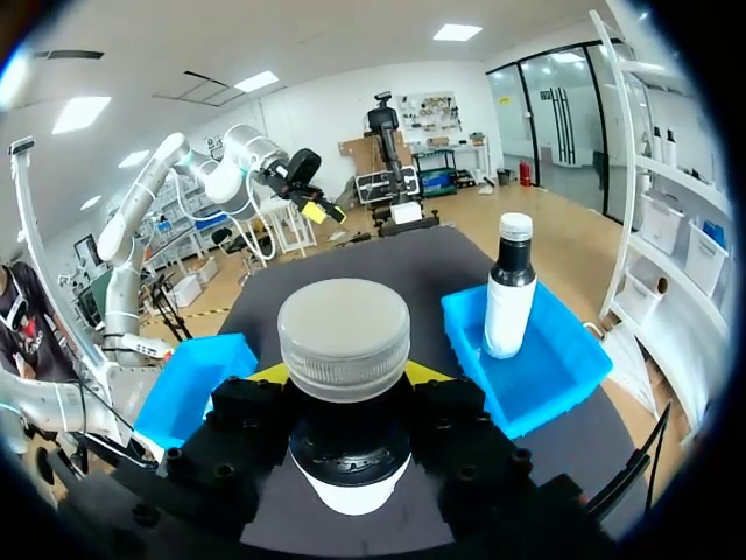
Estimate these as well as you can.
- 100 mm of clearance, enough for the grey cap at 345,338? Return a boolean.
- True
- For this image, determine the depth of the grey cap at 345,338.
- 7 cm
